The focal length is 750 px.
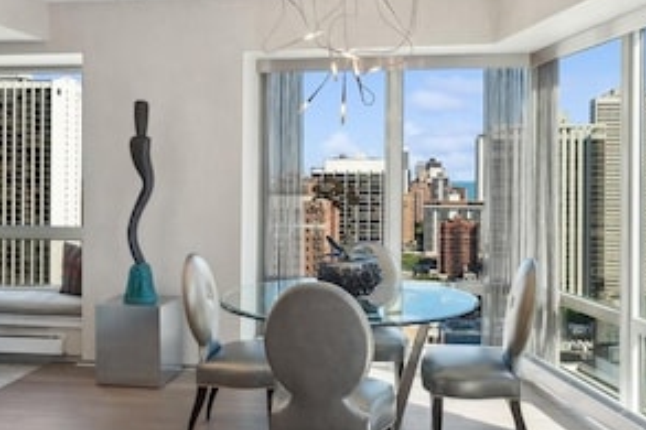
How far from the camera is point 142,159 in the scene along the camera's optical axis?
205 inches

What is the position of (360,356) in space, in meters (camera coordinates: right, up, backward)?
(0.15, -0.56, -3.05)

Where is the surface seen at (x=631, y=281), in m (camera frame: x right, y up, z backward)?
(1.76, -0.37, -4.25)

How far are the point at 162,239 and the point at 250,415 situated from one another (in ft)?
5.34

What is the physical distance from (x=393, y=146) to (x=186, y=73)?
5.40 ft

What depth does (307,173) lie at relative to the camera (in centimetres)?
582

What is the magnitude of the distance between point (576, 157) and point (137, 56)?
3223mm

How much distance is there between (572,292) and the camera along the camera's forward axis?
16.6ft

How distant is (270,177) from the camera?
5.79 meters

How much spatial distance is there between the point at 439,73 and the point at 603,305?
2074mm

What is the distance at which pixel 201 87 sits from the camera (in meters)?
5.45

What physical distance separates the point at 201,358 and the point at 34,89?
3468 millimetres

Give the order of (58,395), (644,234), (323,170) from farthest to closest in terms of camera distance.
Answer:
(323,170) > (58,395) > (644,234)

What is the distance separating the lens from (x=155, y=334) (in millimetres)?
5119

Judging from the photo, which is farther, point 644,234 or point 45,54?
point 45,54

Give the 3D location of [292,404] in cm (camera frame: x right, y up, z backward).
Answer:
(-13, -78, -318)

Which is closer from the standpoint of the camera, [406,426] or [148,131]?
[406,426]

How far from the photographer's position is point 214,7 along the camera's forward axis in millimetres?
5408

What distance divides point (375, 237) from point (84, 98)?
244 centimetres

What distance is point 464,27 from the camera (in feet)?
16.9

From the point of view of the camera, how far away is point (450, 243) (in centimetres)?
578

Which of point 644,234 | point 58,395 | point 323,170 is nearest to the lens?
point 644,234
